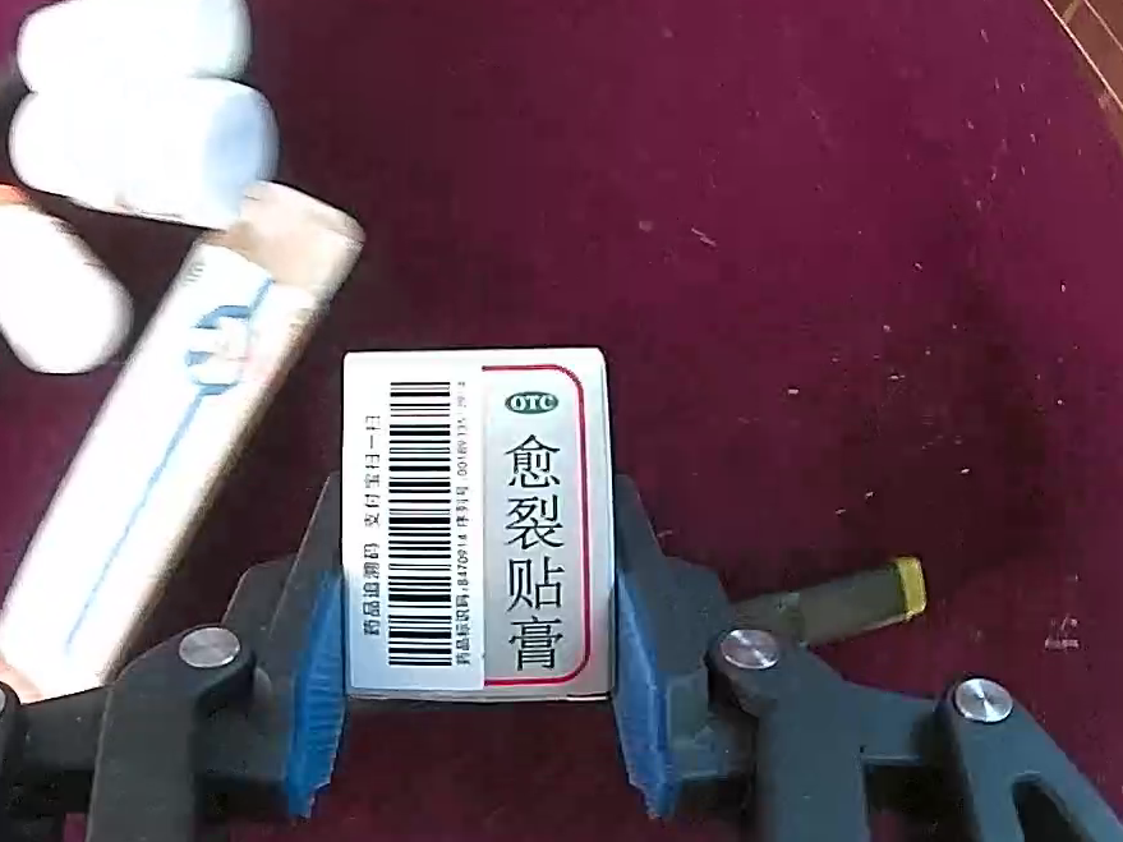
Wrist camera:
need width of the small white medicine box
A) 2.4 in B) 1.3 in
B)
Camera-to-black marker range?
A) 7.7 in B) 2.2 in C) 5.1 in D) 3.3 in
C)
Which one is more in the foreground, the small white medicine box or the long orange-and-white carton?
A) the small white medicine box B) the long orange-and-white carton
A)
